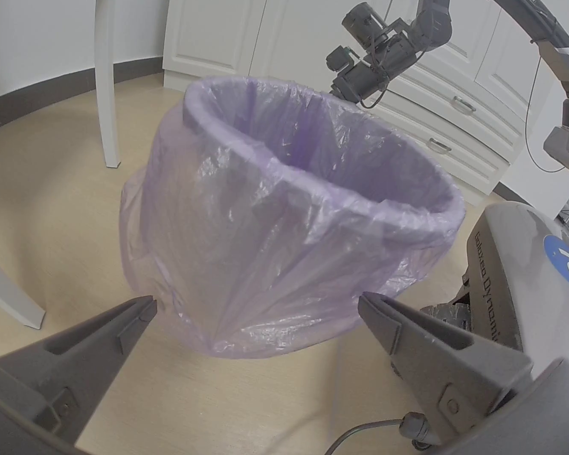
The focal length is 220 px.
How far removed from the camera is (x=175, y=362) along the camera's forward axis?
21.0 centimetres

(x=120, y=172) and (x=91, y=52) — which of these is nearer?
(x=120, y=172)

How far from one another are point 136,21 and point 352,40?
930 mm

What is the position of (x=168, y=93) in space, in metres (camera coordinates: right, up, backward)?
(-0.479, 0.553, -0.724)

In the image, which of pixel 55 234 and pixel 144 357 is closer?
pixel 144 357

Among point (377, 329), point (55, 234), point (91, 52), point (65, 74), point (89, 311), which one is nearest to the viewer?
point (377, 329)

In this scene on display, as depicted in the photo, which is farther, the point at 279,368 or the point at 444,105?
the point at 444,105

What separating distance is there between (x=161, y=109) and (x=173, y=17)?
16.43 inches

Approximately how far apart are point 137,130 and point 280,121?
0.481 m

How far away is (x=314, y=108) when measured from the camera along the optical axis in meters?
0.244

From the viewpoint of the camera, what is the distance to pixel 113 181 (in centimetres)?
33.6

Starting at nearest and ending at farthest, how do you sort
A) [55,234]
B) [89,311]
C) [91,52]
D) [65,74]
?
1. [89,311]
2. [55,234]
3. [65,74]
4. [91,52]

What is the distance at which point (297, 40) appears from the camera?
1.928 feet

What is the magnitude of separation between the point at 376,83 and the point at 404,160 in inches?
7.67

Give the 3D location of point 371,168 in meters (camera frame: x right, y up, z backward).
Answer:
(0.101, 0.065, -0.241)

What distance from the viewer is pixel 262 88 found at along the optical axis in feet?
0.670

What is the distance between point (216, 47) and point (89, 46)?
1.667 feet

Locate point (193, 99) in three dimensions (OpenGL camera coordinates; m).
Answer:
(-0.052, 0.074, -0.107)

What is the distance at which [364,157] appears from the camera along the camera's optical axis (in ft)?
0.801

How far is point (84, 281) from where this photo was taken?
0.705 feet

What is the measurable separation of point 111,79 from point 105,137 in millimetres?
114

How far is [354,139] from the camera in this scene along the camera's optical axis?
0.246 m

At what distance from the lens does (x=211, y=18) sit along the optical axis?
544 millimetres
